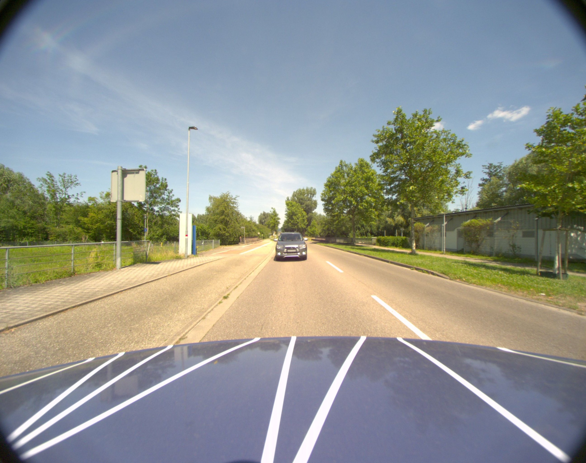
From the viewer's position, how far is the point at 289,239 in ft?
46.6

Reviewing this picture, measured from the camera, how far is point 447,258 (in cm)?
1821

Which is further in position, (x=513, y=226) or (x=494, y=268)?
(x=513, y=226)

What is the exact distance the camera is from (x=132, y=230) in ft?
112

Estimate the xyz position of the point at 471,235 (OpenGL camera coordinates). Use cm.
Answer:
(1631, -19, -1887)

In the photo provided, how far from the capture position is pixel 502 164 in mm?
39158

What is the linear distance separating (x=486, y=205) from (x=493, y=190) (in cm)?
309

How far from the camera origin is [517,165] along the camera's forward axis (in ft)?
102

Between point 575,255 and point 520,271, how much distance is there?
892 cm

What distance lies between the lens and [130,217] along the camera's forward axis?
33.8 m

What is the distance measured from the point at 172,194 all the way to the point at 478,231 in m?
44.7

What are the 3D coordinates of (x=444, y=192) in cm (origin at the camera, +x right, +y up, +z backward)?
(1041, 283, -1423)

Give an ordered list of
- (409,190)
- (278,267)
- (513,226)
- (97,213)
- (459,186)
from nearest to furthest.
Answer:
(278,267) < (459,186) < (409,190) < (513,226) < (97,213)

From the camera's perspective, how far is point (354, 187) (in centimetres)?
2692

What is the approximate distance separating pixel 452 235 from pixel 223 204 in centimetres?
3138

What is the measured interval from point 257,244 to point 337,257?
1855 centimetres

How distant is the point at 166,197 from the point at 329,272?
3950 cm

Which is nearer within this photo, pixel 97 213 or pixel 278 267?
pixel 278 267

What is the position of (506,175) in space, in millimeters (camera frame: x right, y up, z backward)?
(34162, 9435, -33141)

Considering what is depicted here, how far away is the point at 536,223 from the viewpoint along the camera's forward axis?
15.4 meters

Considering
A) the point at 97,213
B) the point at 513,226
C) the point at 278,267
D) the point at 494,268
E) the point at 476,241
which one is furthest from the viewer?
the point at 97,213

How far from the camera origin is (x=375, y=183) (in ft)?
91.6

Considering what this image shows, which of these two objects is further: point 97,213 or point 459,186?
point 97,213
